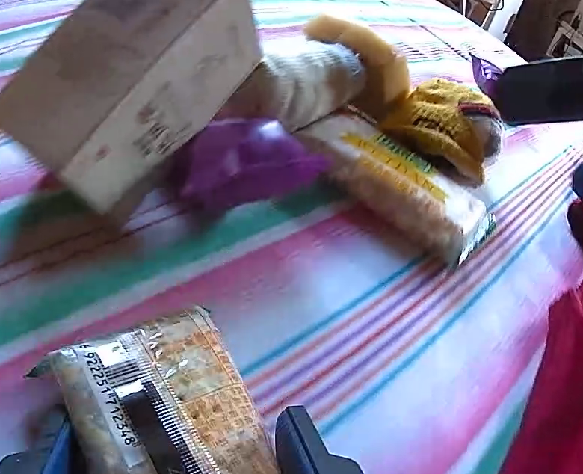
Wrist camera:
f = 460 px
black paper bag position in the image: Not in this picture.
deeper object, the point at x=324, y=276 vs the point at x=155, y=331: The point at x=324, y=276.
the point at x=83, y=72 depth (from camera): 140 mm.
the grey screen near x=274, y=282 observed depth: Not in the image.
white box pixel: x=136, y=84
